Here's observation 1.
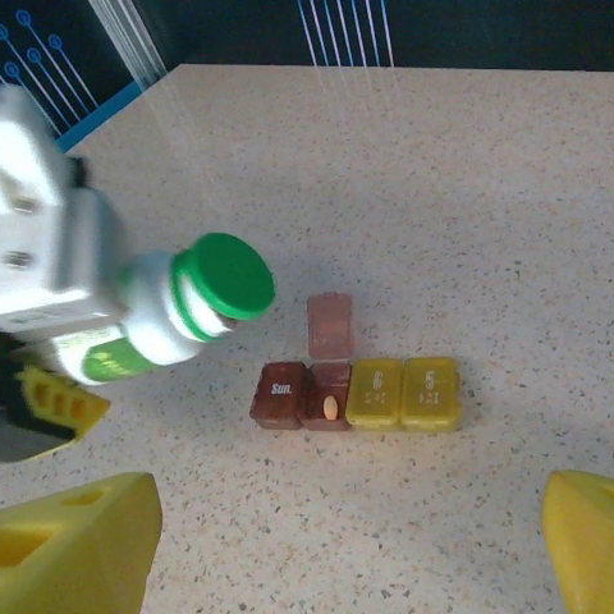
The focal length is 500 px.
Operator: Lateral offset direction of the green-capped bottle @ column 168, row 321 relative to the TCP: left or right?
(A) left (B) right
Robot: (A)
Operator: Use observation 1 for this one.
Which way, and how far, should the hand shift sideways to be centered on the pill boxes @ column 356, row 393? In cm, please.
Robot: right: 0.6 cm
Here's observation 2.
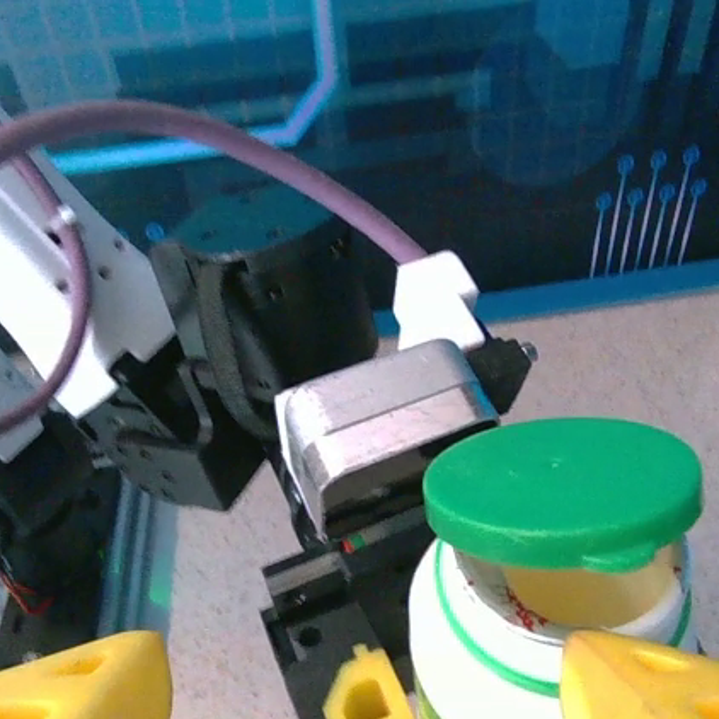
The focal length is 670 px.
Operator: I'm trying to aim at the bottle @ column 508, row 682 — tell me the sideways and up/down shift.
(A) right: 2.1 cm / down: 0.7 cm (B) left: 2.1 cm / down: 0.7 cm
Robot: (A)
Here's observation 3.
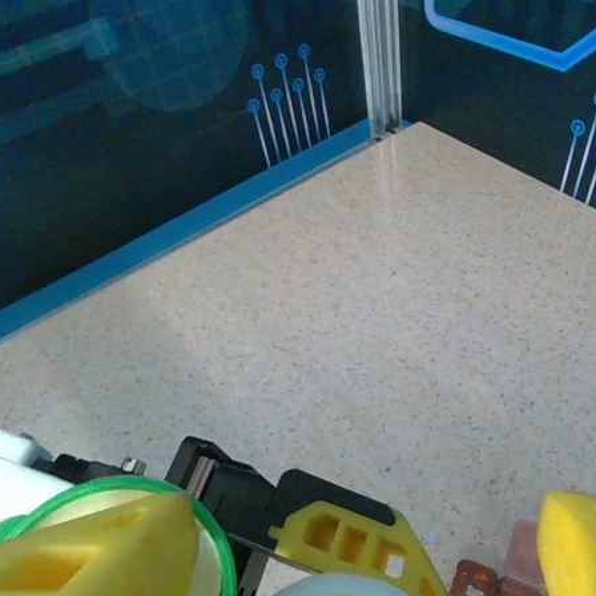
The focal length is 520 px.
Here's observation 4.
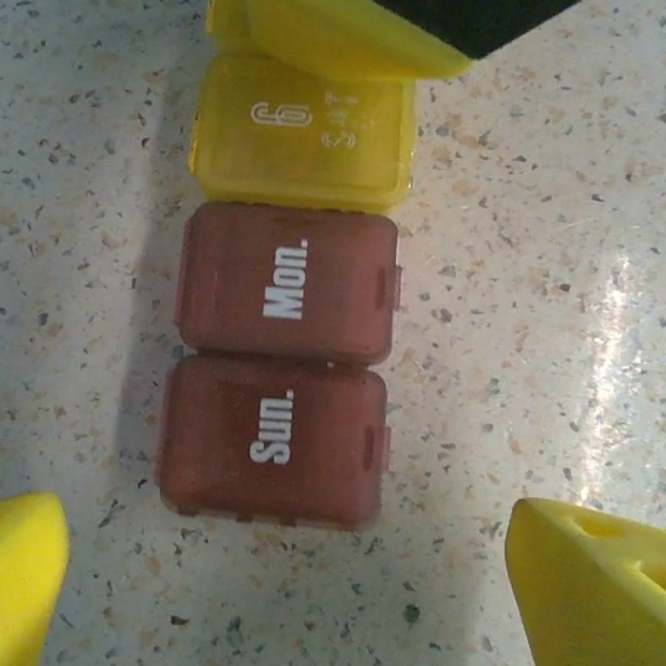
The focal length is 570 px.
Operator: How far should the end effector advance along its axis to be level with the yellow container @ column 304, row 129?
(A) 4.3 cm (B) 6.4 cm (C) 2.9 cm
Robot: (A)
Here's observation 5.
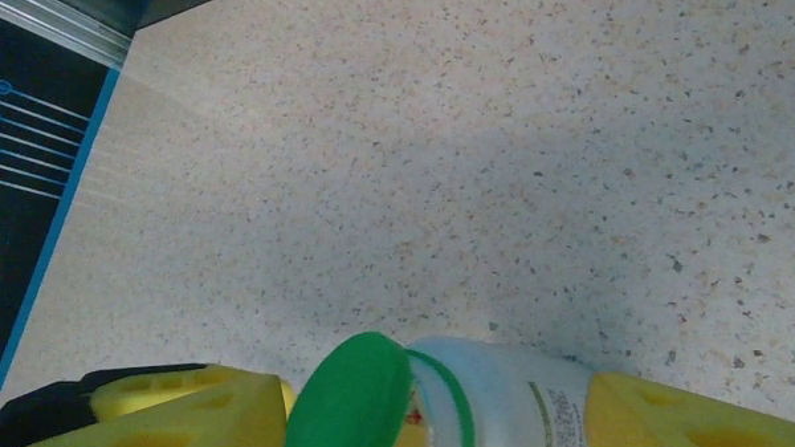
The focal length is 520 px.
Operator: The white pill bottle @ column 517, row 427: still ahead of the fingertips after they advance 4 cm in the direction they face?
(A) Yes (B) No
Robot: (B)
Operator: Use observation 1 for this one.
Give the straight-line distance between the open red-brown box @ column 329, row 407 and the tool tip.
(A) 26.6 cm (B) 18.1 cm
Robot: (B)
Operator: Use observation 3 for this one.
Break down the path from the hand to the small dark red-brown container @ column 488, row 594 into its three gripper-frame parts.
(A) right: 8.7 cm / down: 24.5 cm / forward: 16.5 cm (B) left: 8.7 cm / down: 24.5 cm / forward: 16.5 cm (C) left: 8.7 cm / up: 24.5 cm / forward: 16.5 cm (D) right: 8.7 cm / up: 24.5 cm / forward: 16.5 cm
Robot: (A)
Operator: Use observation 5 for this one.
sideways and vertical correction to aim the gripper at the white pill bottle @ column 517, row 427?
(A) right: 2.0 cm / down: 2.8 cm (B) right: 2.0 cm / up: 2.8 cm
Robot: (A)
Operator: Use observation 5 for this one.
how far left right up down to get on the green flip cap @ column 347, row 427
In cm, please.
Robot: left: 1.7 cm / down: 1.2 cm
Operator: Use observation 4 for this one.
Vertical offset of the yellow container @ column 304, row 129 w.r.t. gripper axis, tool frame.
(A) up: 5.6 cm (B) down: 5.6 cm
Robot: (A)
